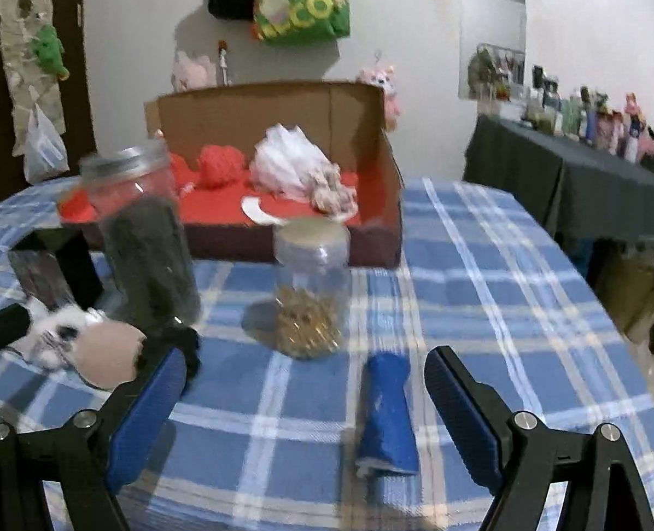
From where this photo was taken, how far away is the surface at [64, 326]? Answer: Roughly 18.6 centimetres.
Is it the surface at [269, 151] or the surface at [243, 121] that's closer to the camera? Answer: The surface at [269, 151].
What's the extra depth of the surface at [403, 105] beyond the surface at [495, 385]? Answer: Roughly 103.1 centimetres.
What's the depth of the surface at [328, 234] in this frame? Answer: Roughly 17.7 centimetres.
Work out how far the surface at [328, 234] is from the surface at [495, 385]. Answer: Roughly 13.4 centimetres.
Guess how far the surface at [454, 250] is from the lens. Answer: Roughly 31.0 centimetres.
